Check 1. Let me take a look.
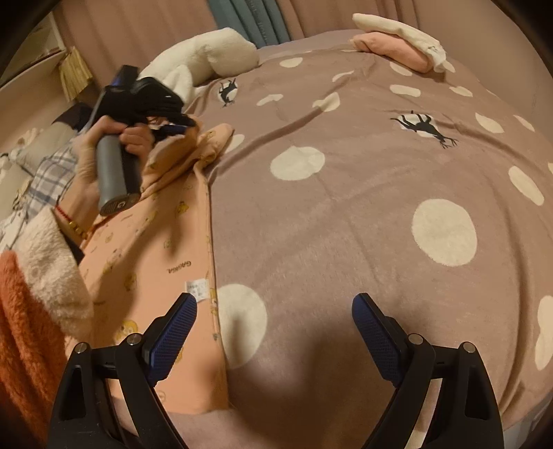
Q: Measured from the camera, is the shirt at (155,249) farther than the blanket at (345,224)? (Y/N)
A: Y
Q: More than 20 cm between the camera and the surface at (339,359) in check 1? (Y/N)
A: N
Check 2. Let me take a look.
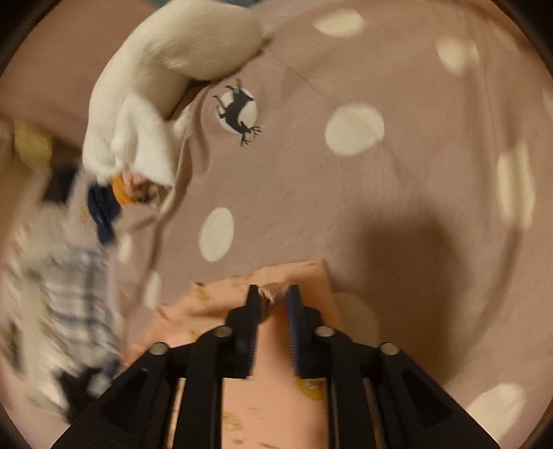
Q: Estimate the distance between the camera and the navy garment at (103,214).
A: 44.8 cm
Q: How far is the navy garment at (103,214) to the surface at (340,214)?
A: 60.1 cm
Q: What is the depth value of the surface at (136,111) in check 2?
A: 23.4 cm
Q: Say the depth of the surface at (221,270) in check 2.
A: 23.1 cm
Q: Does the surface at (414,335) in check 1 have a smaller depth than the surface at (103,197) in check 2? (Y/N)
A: Y
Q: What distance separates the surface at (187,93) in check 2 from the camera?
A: 30.3 cm
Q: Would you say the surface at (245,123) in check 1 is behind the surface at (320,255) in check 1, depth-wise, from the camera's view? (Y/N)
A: Y
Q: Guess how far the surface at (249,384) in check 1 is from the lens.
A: 11.8 cm
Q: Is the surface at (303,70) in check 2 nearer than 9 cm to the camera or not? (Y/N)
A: N
